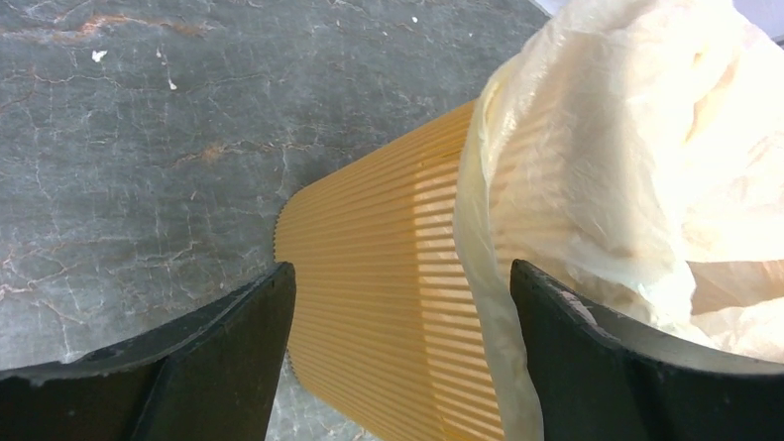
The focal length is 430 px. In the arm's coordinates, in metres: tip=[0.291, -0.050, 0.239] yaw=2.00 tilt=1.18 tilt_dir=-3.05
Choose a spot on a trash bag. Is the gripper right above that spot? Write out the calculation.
Trash bag: pixel (639, 172)
Spot straight below the gripper: (213, 281)
Gap right in the image: about 0.024 m
Gap up in the image: about 0.022 m
Image right, in the arm's axes = (cos(yaw), sin(yaw)) = (cos(2.00), sin(2.00)) = (-0.416, 0.909)
Image up, in the arm's axes = (-sin(yaw), cos(yaw)) = (-0.909, -0.416)
Move = gap right * image right + gap up * image up = 0.024 * (-0.416, 0.909) + 0.022 * (-0.909, -0.416) = (-0.030, 0.013) m
Target = tip + move = (0.291, -0.050) + (-0.030, 0.013) = (0.261, -0.037) m
Distance to move = sqrt((-0.030)^2 + 0.013^2) = 0.033 m
Lined up (within 0.02 m)? 0.033 >= 0.02, so no
